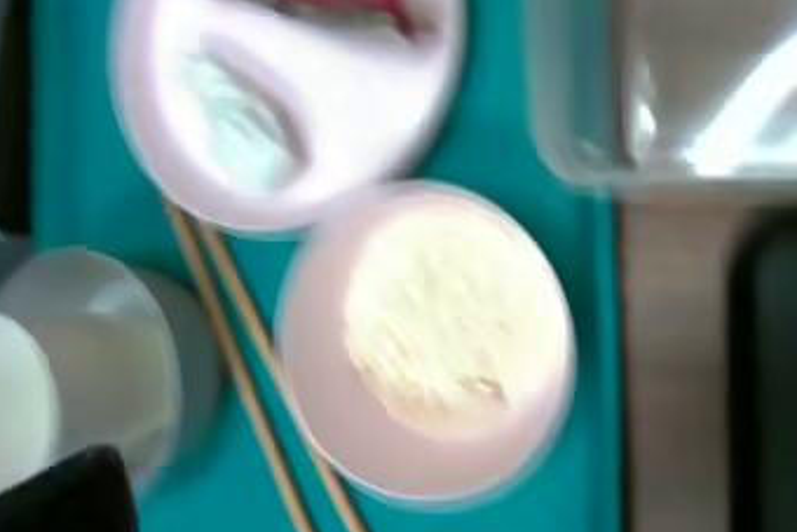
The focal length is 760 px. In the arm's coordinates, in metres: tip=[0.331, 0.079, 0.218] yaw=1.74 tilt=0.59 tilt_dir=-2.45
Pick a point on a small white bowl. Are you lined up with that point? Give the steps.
Small white bowl: at (418, 469)
Where the gripper would land: (671, 335)
Offset right in the image: about -0.097 m
Offset up in the image: about -0.055 m
Image right, in the arm's axes = (cos(yaw), sin(yaw)) = (cos(1.74), sin(1.74)) = (-0.168, 0.986)
Image up, in the arm's axes = (-sin(yaw), cos(yaw)) = (-0.986, -0.168)
Move = offset right * image right + offset up * image up = -0.097 * (-0.168, 0.986) + (-0.055) * (-0.986, -0.168) = (0.071, -0.086) m
New position = tip + move = (0.331, 0.079) + (0.071, -0.086) = (0.402, -0.007) m
Length of the move = sqrt(0.071^2 + (-0.086)^2) = 0.112 m
Lined up (within 0.02 m)? 0.112 >= 0.02, so no
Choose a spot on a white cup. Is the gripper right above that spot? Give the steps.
White cup: at (38, 387)
Where the gripper would land: (671, 335)
Offset right in the image: about -0.234 m
Offset up in the image: about -0.021 m
Image right, in the arm's axes = (cos(yaw), sin(yaw)) = (cos(1.74), sin(1.74)) = (-0.168, 0.986)
Image up, in the arm's axes = (-sin(yaw), cos(yaw)) = (-0.986, -0.168)
Move = offset right * image right + offset up * image up = -0.234 * (-0.168, 0.986) + (-0.021) * (-0.986, -0.168) = (0.060, -0.227) m
New position = tip + move = (0.331, 0.079) + (0.060, -0.227) = (0.391, -0.148) m
Length of the move = sqrt(0.060^2 + (-0.227)^2) = 0.235 m
Lined up (within 0.02 m)? 0.235 >= 0.02, so no
